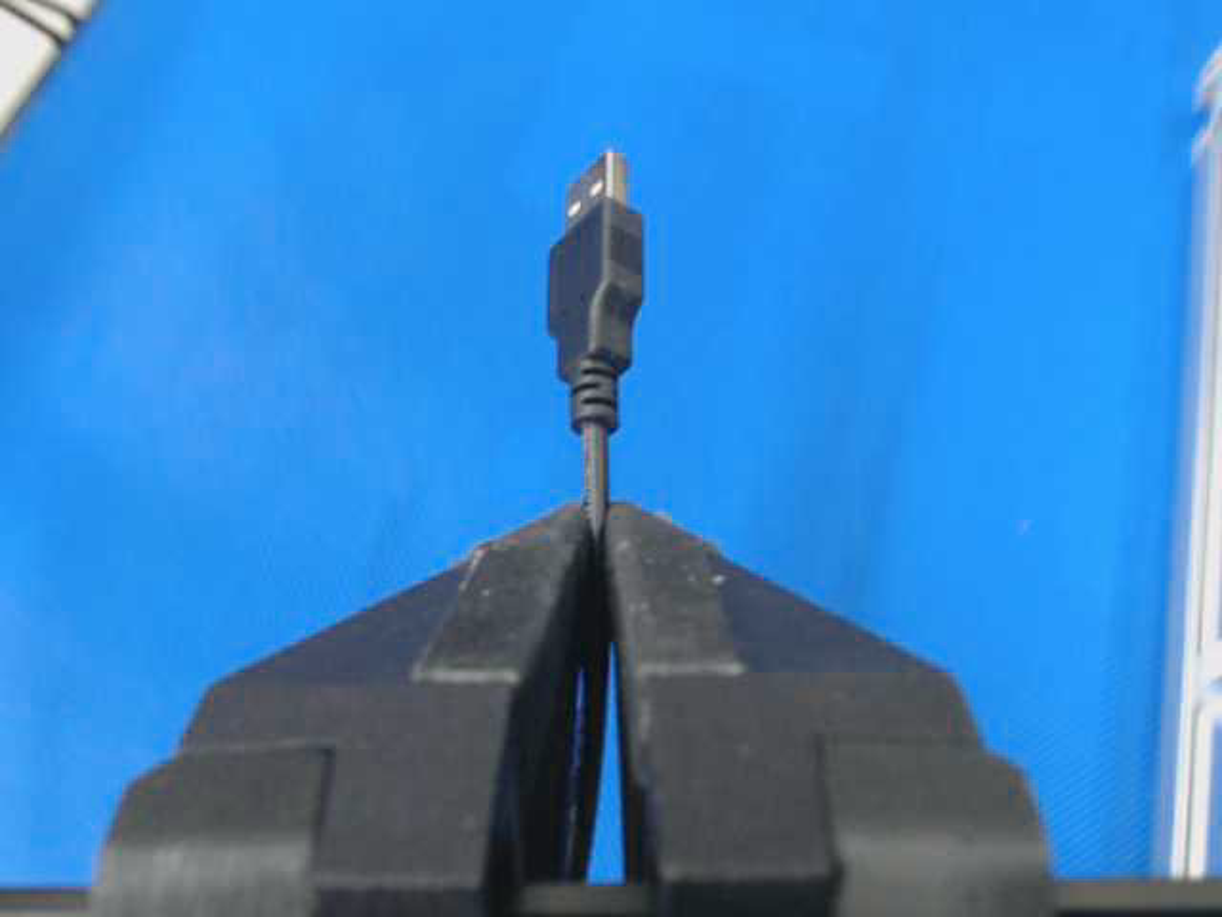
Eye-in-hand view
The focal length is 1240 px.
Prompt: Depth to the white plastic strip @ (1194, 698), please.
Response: I'd estimate 21.9cm.

